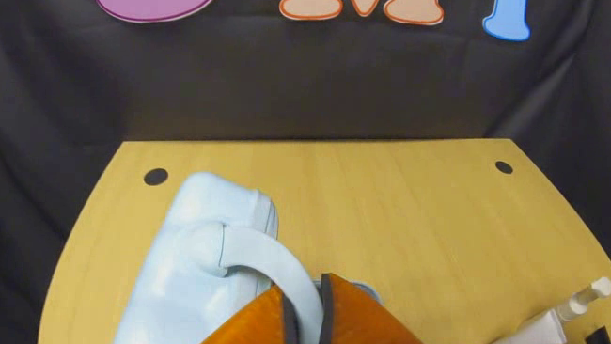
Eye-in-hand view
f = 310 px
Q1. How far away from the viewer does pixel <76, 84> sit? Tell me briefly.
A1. Roughly 49.3 cm.

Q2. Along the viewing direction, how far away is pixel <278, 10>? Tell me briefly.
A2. Around 45.3 cm.

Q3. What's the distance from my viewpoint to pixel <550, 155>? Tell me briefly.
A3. 72.5 cm, roughly.

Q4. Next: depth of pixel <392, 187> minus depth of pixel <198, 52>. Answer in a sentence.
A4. It's 9.1 cm deeper.

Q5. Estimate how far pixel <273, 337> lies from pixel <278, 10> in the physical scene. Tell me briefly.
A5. Approximately 53.0 cm.

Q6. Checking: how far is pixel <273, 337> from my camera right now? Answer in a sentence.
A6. Its depth is about 9.0 cm.

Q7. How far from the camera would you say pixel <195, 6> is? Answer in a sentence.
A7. It's 41.7 cm away.

